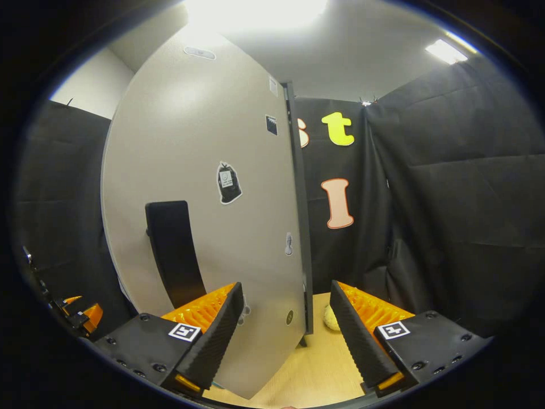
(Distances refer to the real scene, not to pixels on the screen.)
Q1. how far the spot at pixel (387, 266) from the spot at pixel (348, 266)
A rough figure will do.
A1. ~24 centimetres

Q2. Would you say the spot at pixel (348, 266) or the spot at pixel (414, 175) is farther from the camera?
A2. the spot at pixel (348, 266)

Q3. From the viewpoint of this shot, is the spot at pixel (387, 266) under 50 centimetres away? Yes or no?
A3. no

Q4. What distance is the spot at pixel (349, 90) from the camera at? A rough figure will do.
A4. ~90 centimetres

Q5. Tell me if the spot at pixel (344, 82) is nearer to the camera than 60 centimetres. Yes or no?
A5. no

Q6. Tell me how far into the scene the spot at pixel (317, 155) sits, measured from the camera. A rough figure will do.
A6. ~87 centimetres

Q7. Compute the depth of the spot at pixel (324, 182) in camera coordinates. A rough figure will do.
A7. ~88 centimetres

